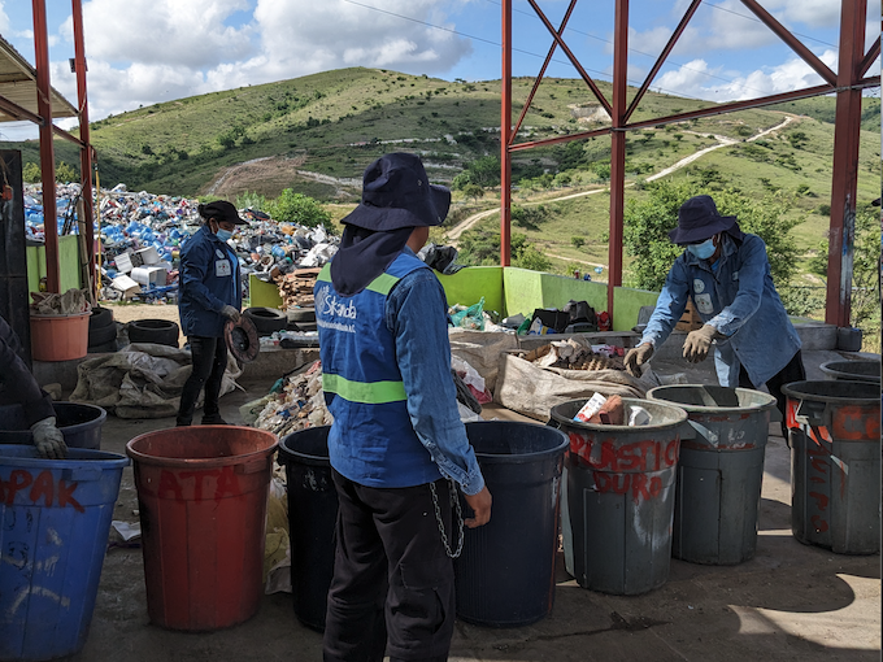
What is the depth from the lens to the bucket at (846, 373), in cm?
463.7
